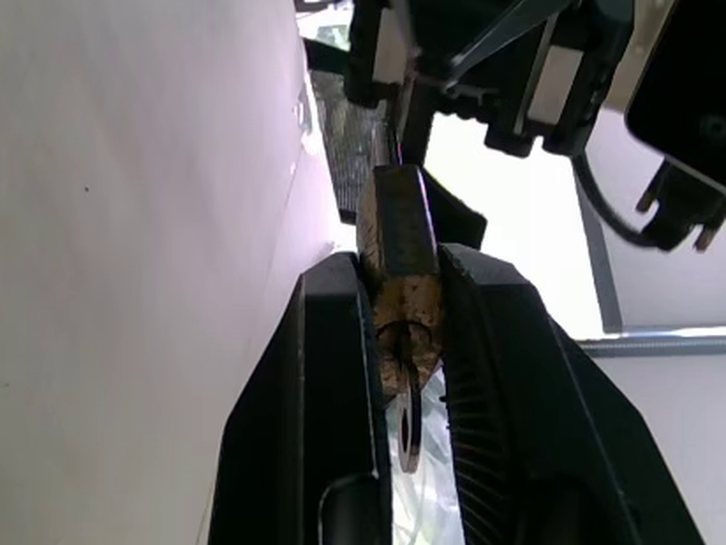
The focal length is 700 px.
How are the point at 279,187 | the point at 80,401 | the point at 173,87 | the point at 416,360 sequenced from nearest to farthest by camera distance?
the point at 416,360
the point at 80,401
the point at 173,87
the point at 279,187

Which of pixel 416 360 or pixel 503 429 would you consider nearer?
pixel 503 429

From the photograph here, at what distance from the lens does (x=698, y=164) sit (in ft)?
0.551

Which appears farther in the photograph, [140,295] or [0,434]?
[140,295]

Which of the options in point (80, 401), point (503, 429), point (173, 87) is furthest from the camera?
point (173, 87)

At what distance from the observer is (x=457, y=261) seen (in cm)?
9.1

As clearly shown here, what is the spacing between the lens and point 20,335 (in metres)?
0.199

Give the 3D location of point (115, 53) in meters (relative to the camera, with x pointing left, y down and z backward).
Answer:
(0.102, -0.090, -0.276)

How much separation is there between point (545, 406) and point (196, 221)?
1.008ft

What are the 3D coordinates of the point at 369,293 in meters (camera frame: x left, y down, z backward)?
(-0.001, 0.003, -0.091)

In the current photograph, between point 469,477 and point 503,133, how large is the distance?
0.124 m

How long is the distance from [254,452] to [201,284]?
0.976ft

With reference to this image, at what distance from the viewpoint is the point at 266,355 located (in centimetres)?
7.9

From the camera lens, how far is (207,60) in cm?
39.3

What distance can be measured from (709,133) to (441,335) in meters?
0.107

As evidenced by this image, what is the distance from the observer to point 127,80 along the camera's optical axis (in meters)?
0.285

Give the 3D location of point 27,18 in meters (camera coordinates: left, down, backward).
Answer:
(0.109, -0.082, -0.212)

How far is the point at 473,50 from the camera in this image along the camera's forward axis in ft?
0.387

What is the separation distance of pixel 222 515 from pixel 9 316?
161 millimetres

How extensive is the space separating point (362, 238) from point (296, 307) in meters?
0.024

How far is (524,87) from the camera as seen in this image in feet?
0.560

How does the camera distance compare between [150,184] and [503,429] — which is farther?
[150,184]

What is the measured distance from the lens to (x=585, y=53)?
0.163 metres
